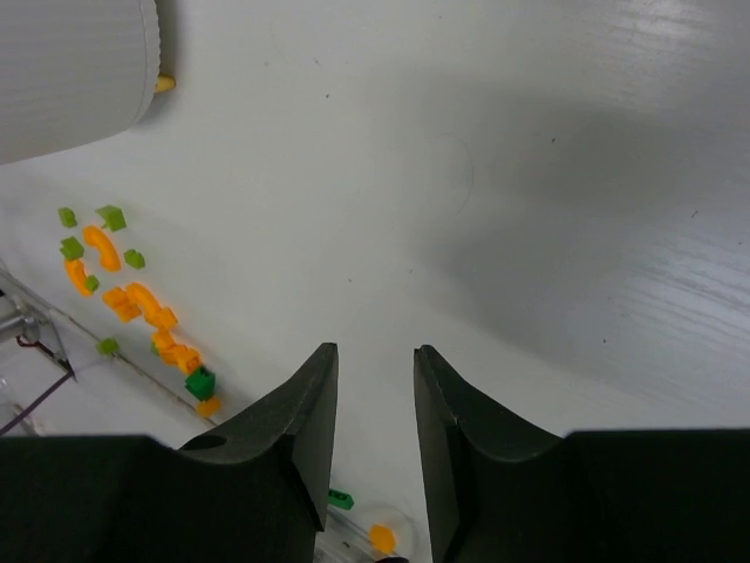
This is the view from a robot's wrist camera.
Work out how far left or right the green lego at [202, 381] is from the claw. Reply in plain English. Something like 15.1 cm left.
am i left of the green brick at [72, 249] nope
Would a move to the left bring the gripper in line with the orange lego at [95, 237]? yep
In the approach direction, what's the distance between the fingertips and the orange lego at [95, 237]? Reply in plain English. 20.7 cm from the fingertips.
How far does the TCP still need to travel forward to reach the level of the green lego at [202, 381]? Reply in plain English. Close to 11.7 cm.
